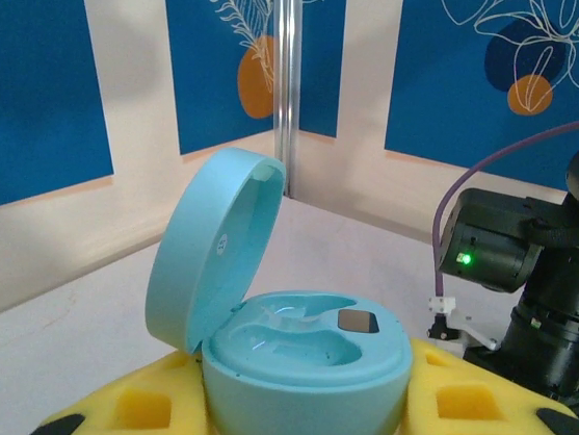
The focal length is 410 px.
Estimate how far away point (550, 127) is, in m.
0.616
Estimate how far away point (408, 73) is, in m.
0.722
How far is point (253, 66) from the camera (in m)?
0.799
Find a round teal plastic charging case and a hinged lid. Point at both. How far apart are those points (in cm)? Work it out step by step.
Round teal plastic charging case: at (308, 367), depth ≈ 6.4 cm
Hinged lid: at (217, 232), depth ≈ 6.4 cm
Difference across the image ≈ 2.6 cm
Depth difference = 6.4 - 6.4 = 0.0 cm
Distance = sqrt(difference across the image^2 + depth difference^2) = sqrt(2.6^2 + 0.0^2) = 2.6 cm
